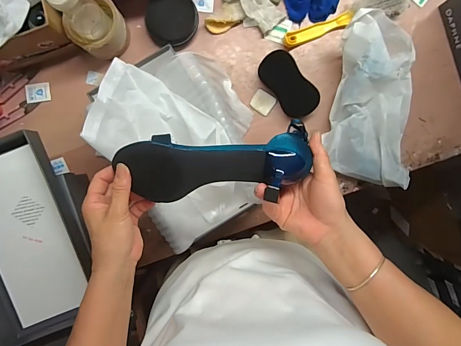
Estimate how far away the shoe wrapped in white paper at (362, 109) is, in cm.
58.1
